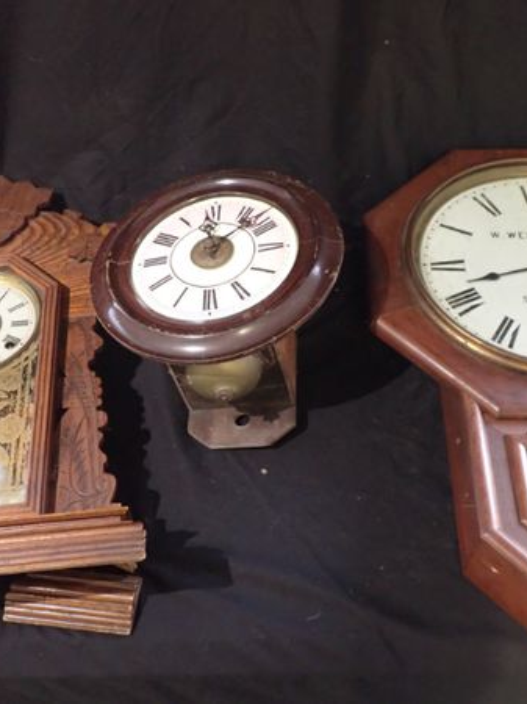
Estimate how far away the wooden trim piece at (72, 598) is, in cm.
96.7
